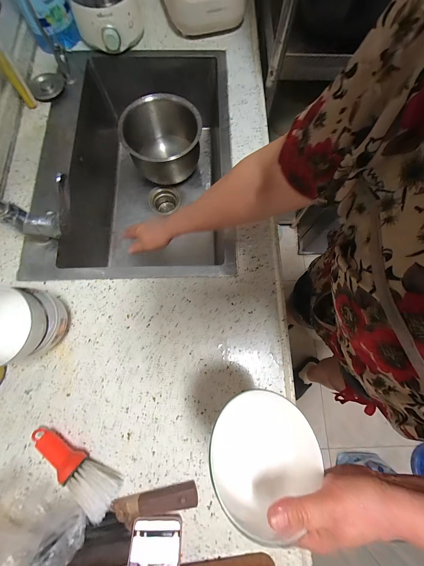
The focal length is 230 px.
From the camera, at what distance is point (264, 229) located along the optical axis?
48.6 cm

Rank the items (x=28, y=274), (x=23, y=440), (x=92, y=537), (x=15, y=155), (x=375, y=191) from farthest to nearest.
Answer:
(x=15, y=155) → (x=28, y=274) → (x=23, y=440) → (x=92, y=537) → (x=375, y=191)

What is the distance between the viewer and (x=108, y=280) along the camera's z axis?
1.496 ft

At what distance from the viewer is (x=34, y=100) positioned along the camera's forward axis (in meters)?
0.553

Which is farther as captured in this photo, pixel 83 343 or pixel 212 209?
pixel 83 343

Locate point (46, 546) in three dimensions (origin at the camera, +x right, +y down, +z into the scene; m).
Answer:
(-0.227, 0.361, 0.315)

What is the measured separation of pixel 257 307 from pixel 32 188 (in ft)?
1.809

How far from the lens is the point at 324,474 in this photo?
21.7 cm

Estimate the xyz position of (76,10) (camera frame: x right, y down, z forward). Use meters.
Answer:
(-0.299, -0.600, 0.506)

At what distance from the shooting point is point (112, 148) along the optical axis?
2.608 ft

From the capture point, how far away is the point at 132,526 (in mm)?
350

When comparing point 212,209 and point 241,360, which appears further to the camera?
point 241,360

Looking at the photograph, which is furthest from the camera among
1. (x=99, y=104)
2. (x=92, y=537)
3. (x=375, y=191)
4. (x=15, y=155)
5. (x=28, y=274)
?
(x=99, y=104)

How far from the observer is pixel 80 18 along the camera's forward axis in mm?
518

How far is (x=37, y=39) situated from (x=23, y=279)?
0.619 m

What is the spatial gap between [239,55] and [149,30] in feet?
0.810

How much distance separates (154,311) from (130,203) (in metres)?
0.434

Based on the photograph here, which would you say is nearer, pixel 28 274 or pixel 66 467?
pixel 66 467

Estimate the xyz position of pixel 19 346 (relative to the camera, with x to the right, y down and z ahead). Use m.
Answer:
(-0.281, 0.093, 0.334)

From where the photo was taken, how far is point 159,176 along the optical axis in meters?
0.655

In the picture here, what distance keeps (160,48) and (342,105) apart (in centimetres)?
68.7

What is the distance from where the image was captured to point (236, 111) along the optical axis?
570 mm

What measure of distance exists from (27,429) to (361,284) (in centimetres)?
54.6
